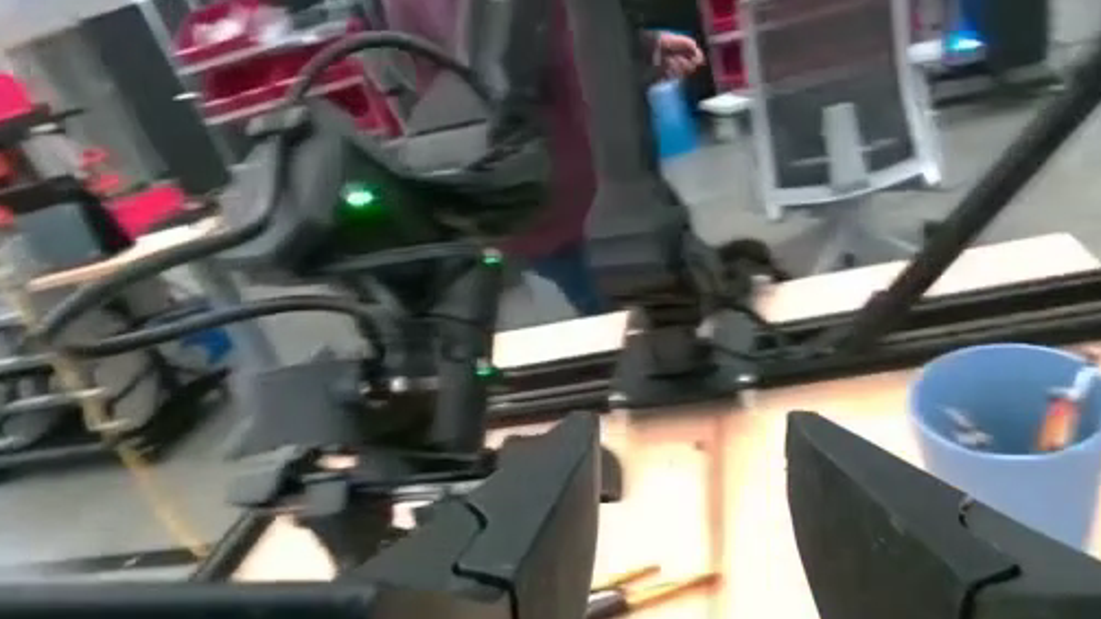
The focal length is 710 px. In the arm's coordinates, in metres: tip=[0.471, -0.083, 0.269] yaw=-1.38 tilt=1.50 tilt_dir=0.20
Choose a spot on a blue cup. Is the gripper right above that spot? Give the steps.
Blue cup: pixel (992, 383)
Spot straight below the gripper: below the picture
Offset right in the picture ≈ 0.145 m
Offset up in the picture ≈ 0.227 m
Picture right, in the arm's axes = (cos(yaw), sin(yaw)) = (cos(-1.38), sin(-1.38)) = (0.190, -0.982)
Picture up, in the arm's axes = (-sin(yaw), cos(yaw)) = (0.982, 0.190)
Move = offset right × picture right + offset up × picture up = 0.145 × (0.190, -0.982) + 0.227 × (0.982, 0.190) = (0.250, -0.099) m
Goal = tip + move = (0.471, -0.083) + (0.250, -0.099) = (0.721, -0.182) m
Distance to move = √(0.250² + (-0.099)²) = 0.269 m
Lined up (within 0.02 m)? 0.269 ≥ 0.02, so no
